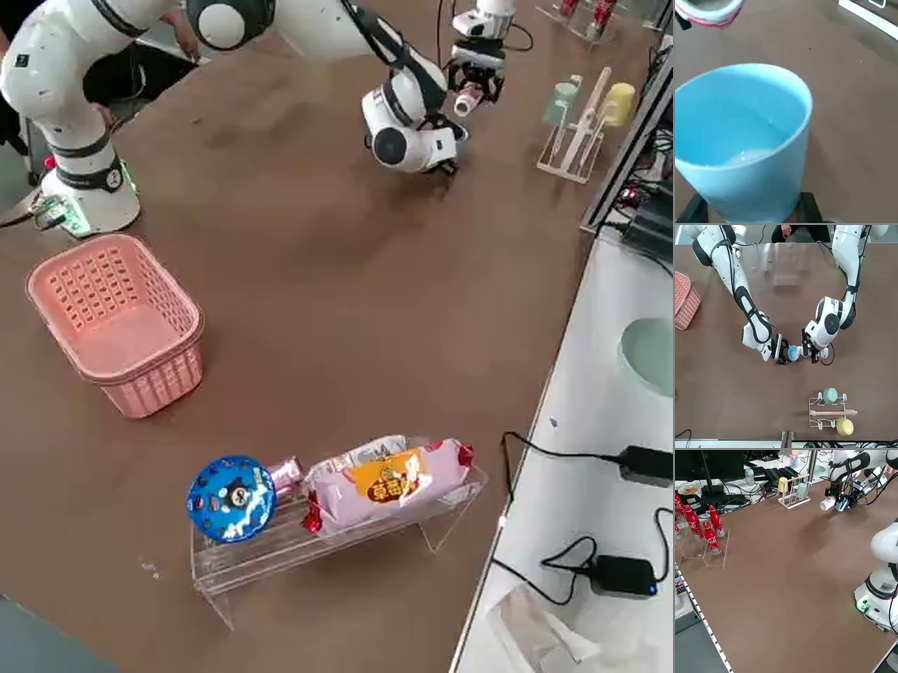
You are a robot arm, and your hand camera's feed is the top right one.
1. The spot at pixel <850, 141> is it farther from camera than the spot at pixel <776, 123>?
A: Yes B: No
A: Yes
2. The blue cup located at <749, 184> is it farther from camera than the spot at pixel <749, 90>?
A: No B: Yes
A: No
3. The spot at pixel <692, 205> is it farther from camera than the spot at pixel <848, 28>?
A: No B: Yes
A: No
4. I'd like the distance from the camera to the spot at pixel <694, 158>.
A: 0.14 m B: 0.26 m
A: 0.14 m
